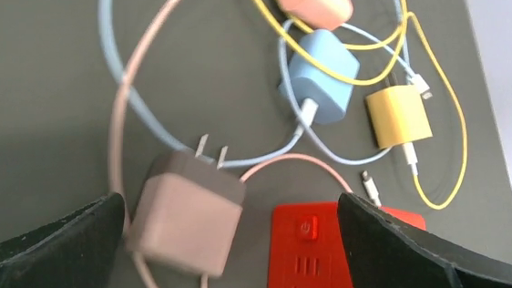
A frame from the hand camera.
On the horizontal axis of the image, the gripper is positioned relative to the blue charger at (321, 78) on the left.
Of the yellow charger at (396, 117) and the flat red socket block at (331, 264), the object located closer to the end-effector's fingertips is the flat red socket block.
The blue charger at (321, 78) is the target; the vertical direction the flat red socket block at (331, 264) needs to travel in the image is up.
